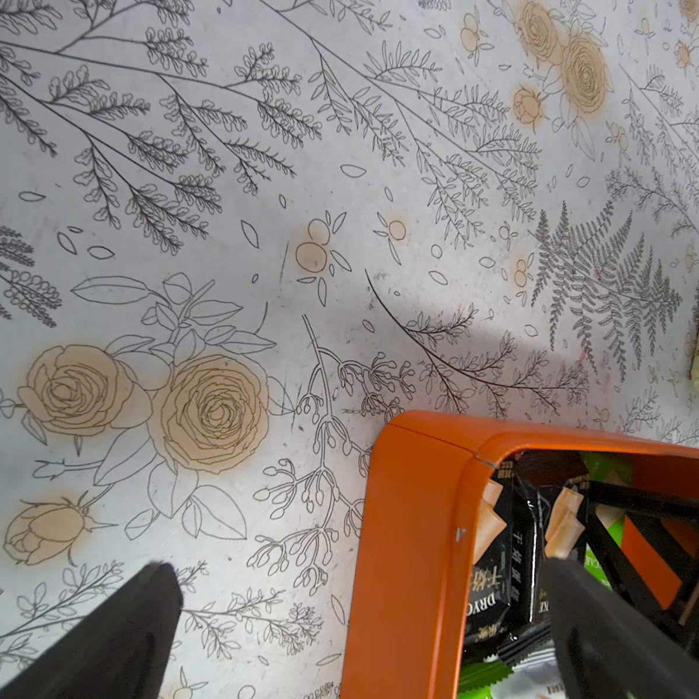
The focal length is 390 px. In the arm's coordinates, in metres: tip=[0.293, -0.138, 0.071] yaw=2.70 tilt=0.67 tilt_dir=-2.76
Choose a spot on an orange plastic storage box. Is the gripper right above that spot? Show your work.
Orange plastic storage box: at (437, 455)
Going straight down, the gripper lands at: (273, 495)
Error right in the picture ≈ 0.045 m
Error up in the picture ≈ 0.018 m
Picture right, in the arm's axes = (cos(yaw), sin(yaw)) = (cos(2.70), sin(2.70)) = (-0.904, 0.427)
Picture up, in the arm's axes = (-sin(yaw), cos(yaw)) = (-0.427, -0.904)
Move = error right × picture right + error up × picture up = 0.045 × (-0.904, 0.427) + 0.018 × (-0.427, -0.904) = (-0.048, 0.003) m
Goal = tip + move = (0.293, -0.138) + (-0.048, 0.003) = (0.245, -0.135) m
Distance to move = √((-0.048)² + 0.003²) = 0.048 m
Lined up (within 0.02 m)? 0.048 ≥ 0.02, so no
